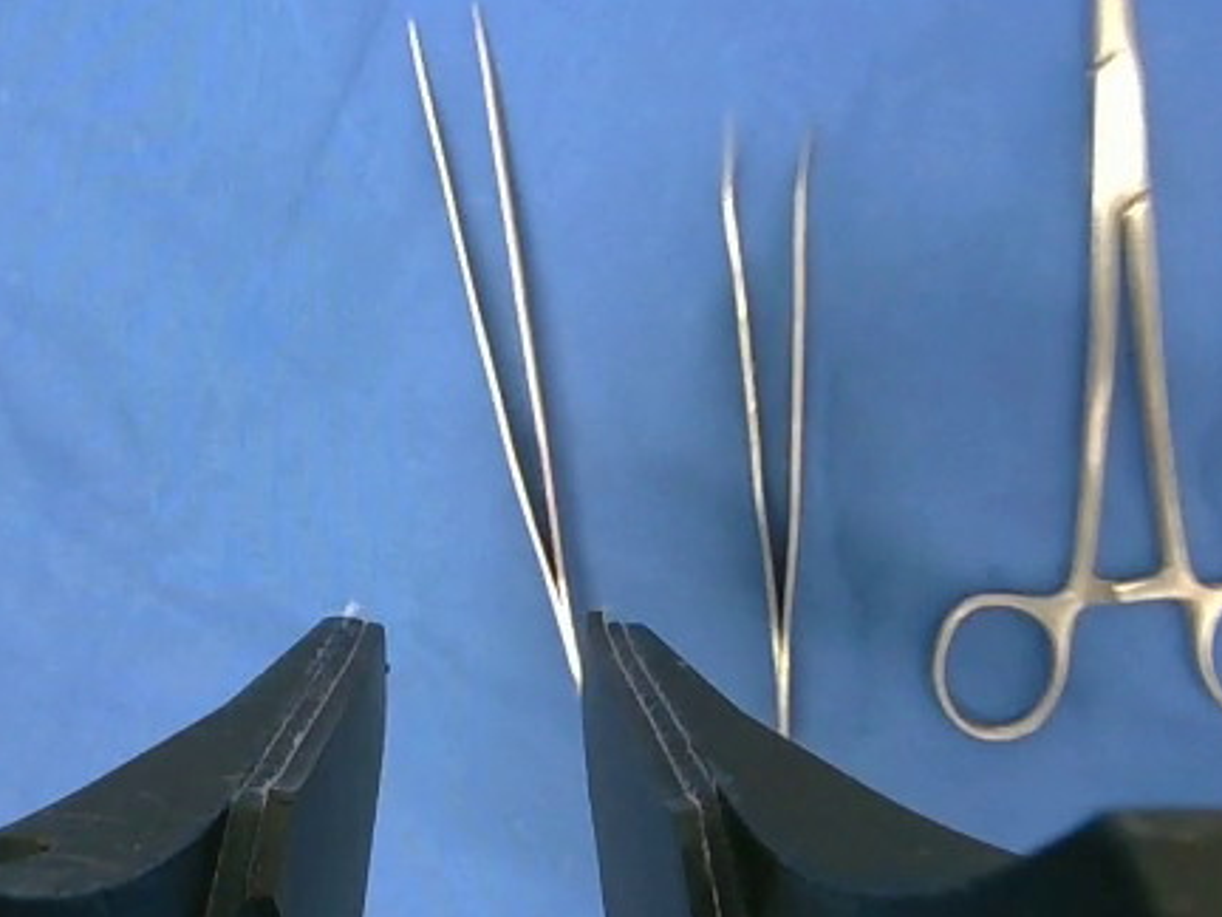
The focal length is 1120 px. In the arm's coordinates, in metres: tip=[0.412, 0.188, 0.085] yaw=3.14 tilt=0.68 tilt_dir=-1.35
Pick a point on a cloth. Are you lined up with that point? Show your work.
Cloth: pixel (9, 159)
Spot straight below the gripper: (530, 511)
Error right in the image ≈ -0.106 m
Error up in the image ≈ 0.068 m
Image right, in the arm's axes = (cos(yaw), sin(yaw)) = (cos(3.14), sin(3.14)) = (-1.000, 0.002)
Image up, in the arm's axes = (-sin(yaw), cos(yaw)) = (-0.002, -1.000)
Move = error right × image right + error up × image up = -0.106 × (-1.000, 0.002) + 0.068 × (-0.002, -1.000) = (0.106, -0.068) m
New position = tip + move = (0.412, 0.188) + (0.106, -0.068) = (0.518, 0.120) m
Length of the move = √(0.106² + (-0.068)²) = 0.126 m
Lined up (within 0.02 m)? 0.126 ≥ 0.02, so no
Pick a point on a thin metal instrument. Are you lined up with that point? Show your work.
Thin metal instrument: pixel (1121, 131)
Spot straight below the gripper: (530, 511)
Error right in the image ≈ 0.100 m
Error up in the image ≈ 0.070 m
Image right, in the arm's axes = (cos(yaw), sin(yaw)) = (cos(3.14), sin(3.14)) = (-1.000, 0.002)
Image up, in the arm's axes = (-sin(yaw), cos(yaw)) = (-0.002, -1.000)
Move = error right × image right + error up × image up = 0.100 × (-1.000, 0.002) + 0.070 × (-0.002, -1.000) = (-0.100, -0.070) m
New position = tip + move = (0.412, 0.188) + (-0.100, -0.070) = (0.312, 0.118) m
Length of the move = √((-0.100)² + (-0.070)²) = 0.122 m
Lined up (within 0.02 m)? 0.122 ≥ 0.02, so no
